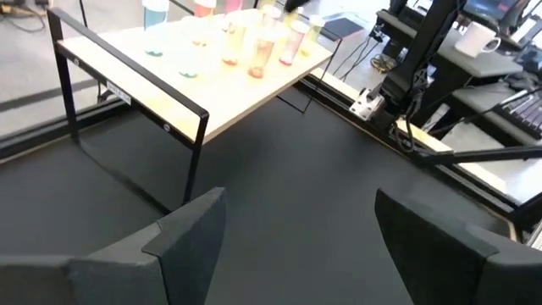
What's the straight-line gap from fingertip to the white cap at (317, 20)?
approx. 44.6 cm

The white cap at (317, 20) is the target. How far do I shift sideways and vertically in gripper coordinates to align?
6.4 cm right, 11.3 cm up

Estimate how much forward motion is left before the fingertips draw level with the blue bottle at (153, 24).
approx. 24.2 cm

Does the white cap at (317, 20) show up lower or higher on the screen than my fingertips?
higher

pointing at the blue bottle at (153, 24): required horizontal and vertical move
14.6 cm left, 8.9 cm up

